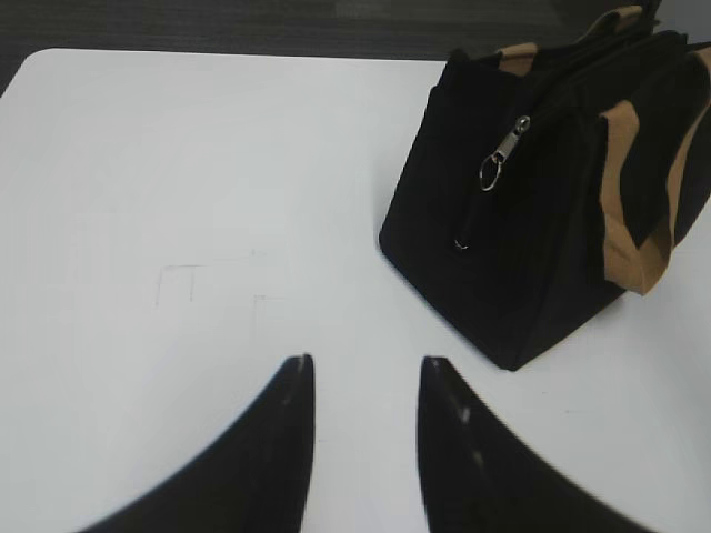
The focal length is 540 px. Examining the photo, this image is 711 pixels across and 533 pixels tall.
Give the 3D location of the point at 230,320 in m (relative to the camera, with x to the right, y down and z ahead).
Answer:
(-0.096, 0.052, 0.409)

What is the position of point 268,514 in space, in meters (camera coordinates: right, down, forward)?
(-0.012, 0.034, 0.071)

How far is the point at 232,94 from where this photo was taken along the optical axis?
24.27 inches

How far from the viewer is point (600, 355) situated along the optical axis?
0.394 m

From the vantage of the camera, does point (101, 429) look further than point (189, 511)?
Yes

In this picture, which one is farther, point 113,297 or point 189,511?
point 113,297

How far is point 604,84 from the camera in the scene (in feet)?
0.955

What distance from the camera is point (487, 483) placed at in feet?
0.237

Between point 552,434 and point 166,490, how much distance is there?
1.085ft

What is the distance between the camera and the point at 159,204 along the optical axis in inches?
19.37

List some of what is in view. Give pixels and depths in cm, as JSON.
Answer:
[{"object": "zipper", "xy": [518, 124], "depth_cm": 29.0}]

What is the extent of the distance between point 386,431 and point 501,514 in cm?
29.9

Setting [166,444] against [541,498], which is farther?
[166,444]

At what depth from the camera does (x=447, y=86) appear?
12.97 inches

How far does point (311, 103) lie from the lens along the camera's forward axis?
607 millimetres

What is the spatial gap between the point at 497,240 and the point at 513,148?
0.225 ft

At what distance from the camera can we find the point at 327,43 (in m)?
1.904

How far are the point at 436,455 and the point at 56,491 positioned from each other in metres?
0.314
